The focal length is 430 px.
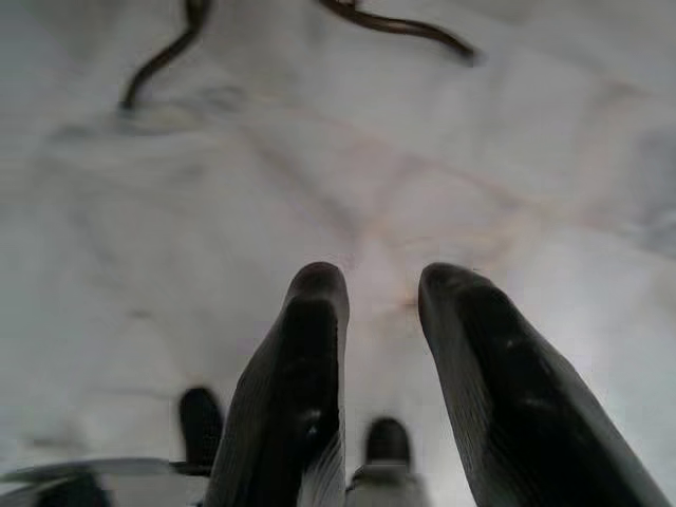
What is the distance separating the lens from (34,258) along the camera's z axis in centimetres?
79.6

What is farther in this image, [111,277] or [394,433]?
[111,277]

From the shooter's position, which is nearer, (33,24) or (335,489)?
(335,489)

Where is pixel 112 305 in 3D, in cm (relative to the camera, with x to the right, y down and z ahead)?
(-40.4, 10.3, 76.1)

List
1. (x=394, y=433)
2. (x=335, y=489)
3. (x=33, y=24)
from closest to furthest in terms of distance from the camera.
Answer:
(x=335, y=489), (x=394, y=433), (x=33, y=24)

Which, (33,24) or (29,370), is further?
(33,24)

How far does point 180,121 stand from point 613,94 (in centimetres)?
79.1

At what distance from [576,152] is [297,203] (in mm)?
493

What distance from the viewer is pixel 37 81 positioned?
0.87 metres

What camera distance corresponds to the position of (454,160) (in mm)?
739

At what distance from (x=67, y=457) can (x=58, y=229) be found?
0.40m

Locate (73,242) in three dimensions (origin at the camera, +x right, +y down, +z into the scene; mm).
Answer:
(-493, -11, 791)

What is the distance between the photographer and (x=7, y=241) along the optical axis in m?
0.81

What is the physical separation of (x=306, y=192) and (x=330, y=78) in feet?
0.73

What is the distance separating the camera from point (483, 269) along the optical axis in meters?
0.66

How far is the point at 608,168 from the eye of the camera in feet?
2.40

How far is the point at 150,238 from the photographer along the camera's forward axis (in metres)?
0.77

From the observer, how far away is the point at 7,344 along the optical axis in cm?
77.4

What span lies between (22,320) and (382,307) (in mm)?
658

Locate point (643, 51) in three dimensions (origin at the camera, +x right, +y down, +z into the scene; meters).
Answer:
(0.550, -0.355, 0.769)

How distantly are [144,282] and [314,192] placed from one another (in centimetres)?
34.3

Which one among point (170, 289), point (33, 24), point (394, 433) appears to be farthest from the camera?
point (33, 24)

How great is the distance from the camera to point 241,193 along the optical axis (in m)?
0.77
